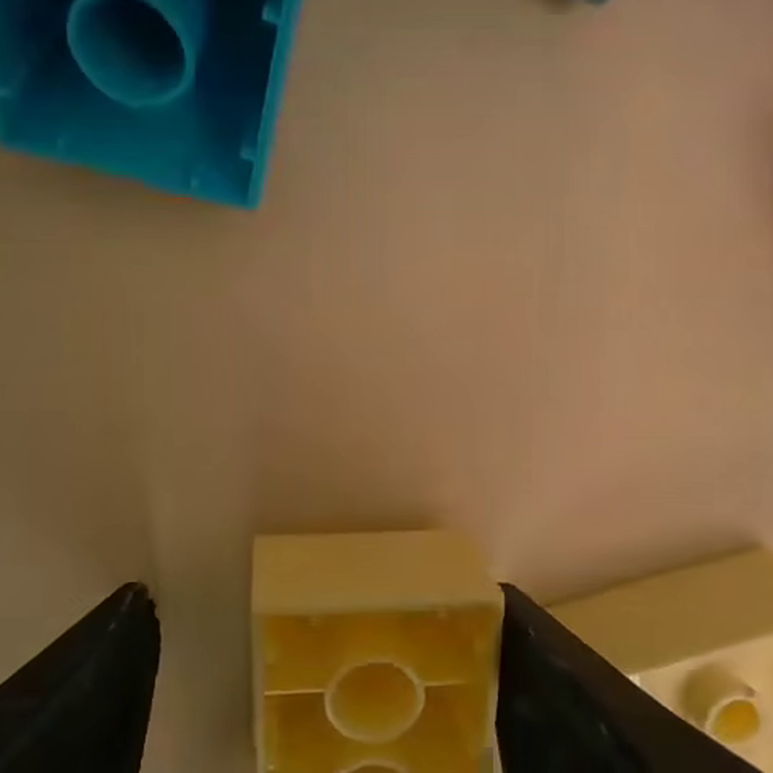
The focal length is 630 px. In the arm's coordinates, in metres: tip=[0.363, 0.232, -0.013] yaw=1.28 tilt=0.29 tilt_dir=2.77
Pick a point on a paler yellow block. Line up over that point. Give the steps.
Paler yellow block: at (696, 613)
Spot straight below the gripper: (316, 620)
Offset right in the image ≈ 0.060 m
Offset up in the image ≈ -0.002 m
Image right, in the arm's axes = (cos(yaw), sin(yaw)) = (cos(1.28), sin(1.28)) = (0.287, 0.958)
Image up, in the arm's axes = (-sin(yaw), cos(yaw)) = (-0.958, 0.287)
Move = offset right · image right + offset up · image up = 0.060 · (0.287, 0.958) + (-0.002) · (-0.958, 0.287) = (0.019, 0.057) m
Target = tip + move = (0.363, 0.232) + (0.019, 0.057) = (0.382, 0.289) m
Distance to move = √(0.019² + 0.057²) = 0.060 m
Lined up to begin with (within 0.02 m)? 0.060 ≥ 0.02, so no
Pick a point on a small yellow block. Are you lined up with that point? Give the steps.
Small yellow block: at (371, 573)
Spot straight below the gripper: (316, 620)
Offset right in the image ≈ 0.008 m
Offset up in the image ≈ 0.010 m
Image right, in the arm's axes = (cos(yaw), sin(yaw)) = (cos(1.28), sin(1.28)) = (0.287, 0.958)
Image up, in the arm's axes = (-sin(yaw), cos(yaw)) = (-0.958, 0.287)
Move = offset right · image right + offset up · image up = 0.008 · (0.287, 0.958) + 0.010 · (-0.958, 0.287) = (-0.007, 0.011) m
Target = tip + move = (0.363, 0.232) + (-0.007, 0.011) = (0.356, 0.243) m
Distance to move = √((-0.007)² + 0.011²) = 0.013 m
Lined up (within 0.02 m)? 0.013 < 0.02, so yes
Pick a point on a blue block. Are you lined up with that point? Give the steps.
Blue block: at (144, 104)
Spot straight below the gripper: (316, 620)
Offset right in the image ≈ -0.018 m
Offset up in the image ≈ 0.069 m
Image right, in the arm's axes = (cos(yaw), sin(yaw)) = (cos(1.28), sin(1.28)) = (0.287, 0.958)
Image up, in the arm's axes = (-sin(yaw), cos(yaw)) = (-0.958, 0.287)
Move = offset right · image right + offset up · image up = -0.018 · (0.287, 0.958) + 0.069 · (-0.958, 0.287) = (-0.071, 0.003) m
Target = tip + move = (0.363, 0.232) + (-0.071, 0.003) = (0.292, 0.235) m
Distance to move = √((-0.071)² + 0.003²) = 0.071 m
Lined up (within 0.02 m)? 0.071 ≥ 0.02, so no
